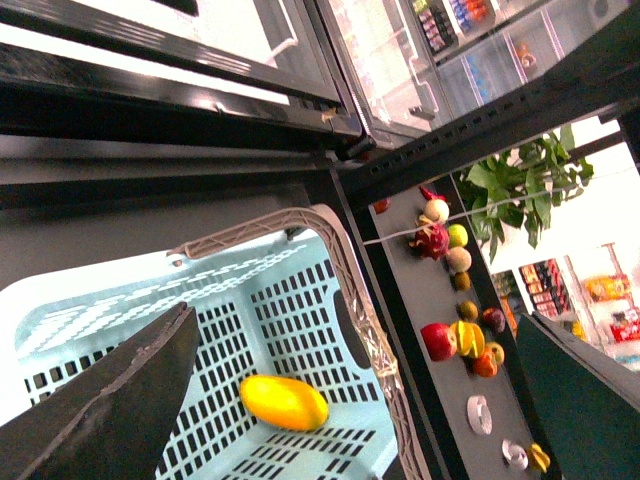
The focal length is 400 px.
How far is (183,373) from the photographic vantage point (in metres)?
0.092

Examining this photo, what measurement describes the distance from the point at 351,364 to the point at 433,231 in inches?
26.39

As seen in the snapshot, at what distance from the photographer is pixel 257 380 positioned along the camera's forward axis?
53.7cm

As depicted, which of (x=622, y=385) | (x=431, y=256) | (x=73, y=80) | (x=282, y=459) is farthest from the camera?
(x=431, y=256)

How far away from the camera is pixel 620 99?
1.819ft

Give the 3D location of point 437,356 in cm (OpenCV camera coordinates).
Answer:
(29.4, 27.7, 99.2)

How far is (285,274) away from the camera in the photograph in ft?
1.834

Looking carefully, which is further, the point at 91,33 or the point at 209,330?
the point at 209,330

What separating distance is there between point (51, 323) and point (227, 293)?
29.4cm

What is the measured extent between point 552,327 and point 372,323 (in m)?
0.191

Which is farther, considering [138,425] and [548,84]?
[548,84]

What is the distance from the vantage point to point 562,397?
3.36 inches

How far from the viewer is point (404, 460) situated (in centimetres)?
27.4

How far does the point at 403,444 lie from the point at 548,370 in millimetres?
216

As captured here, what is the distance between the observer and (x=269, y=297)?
0.581 meters

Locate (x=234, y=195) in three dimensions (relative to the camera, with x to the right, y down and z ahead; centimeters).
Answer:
(-13.5, -7.9, 63.6)

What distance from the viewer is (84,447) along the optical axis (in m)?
0.062

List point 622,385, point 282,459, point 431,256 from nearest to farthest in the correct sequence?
point 622,385 < point 282,459 < point 431,256

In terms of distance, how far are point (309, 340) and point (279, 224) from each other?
0.306 meters

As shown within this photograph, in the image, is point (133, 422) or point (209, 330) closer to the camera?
point (133, 422)

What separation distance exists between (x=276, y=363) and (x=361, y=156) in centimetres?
45.3

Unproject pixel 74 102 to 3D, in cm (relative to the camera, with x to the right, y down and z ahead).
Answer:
(-20.9, -12.2, 33.8)

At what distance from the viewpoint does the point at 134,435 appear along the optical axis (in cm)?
7.4
